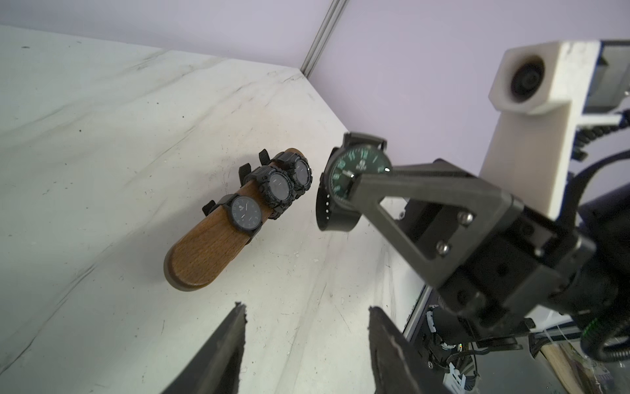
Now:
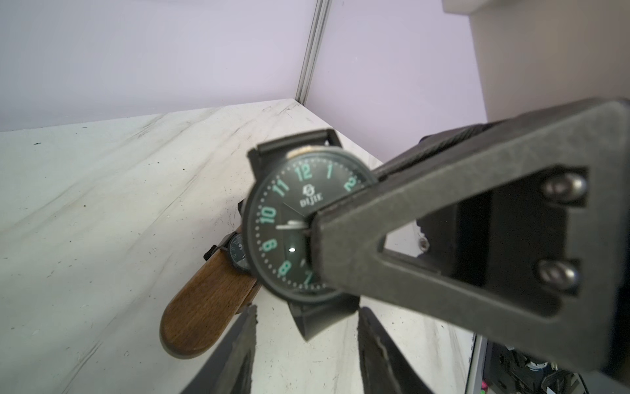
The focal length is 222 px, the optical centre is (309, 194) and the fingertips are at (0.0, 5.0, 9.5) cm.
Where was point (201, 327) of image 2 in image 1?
[201, 268]
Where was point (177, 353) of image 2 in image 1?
[180, 285]
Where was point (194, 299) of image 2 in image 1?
[197, 244]
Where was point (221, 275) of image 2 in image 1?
[221, 229]
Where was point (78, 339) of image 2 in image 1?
[75, 257]
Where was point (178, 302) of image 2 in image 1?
[184, 244]
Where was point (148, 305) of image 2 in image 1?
[142, 240]
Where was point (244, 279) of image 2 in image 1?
[240, 236]
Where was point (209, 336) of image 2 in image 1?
[208, 276]
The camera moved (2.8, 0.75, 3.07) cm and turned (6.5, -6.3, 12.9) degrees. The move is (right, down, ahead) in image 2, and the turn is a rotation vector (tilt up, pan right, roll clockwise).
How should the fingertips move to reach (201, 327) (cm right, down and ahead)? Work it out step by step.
In image 1: (201, 268)
Lens distortion: small
Without the rotation = (201, 268) rotated by (-6.5, 6.3, -12.9) degrees = (247, 313)
Disparity in x = 247 − 201 = 46 px
Pixels from centre = 247 − 309 = -62 px
Depth = (focal length × move right − pixels from centre × move ahead) ÷ disparity = (222 × 2.8 − (-62) × 3.07) ÷ 46 = (621.6 − (-190.34)) ÷ 46 = 811.94 ÷ 46 = 17.7 cm
Right of the camera ≈ -8.7 cm
Down from the camera ≈ 10.0 cm
From the fingertips = (right, down, depth) − fingertips = (-8.7, 10.0, 17.7) − (0.0, 5.0, 9.5) = (-8.7, 5.0, 8.2) cm
Is that point where the fingertips would close? no
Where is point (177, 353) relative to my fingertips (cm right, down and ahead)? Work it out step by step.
In image 1: (180, 285)
Lens distortion: small
Without the rotation = (180, 285) rotated by (-6.5, 6.3, -12.9) degrees = (230, 335)
Disparity in x = 230 − 177 = 53 px
Pixels from centre = 230 − 309 = -79 px
Depth = (focal length × move right − pixels from centre × move ahead) ÷ disparity = (222 × 2.8 − (-79) × 3.07) ÷ 53 = (621.6 − (-242.53)) ÷ 53 = 864.13 ÷ 53 = 16.3 cm
Right of the camera ≈ -9.8 cm
Down from the camera ≈ 11.0 cm
From the fingertips = (right, down, depth) − fingertips = (-9.8, 11.0, 16.3) − (0.0, 5.0, 9.5) = (-9.8, 6.0, 6.8) cm
Is that point where the fingertips would close? no
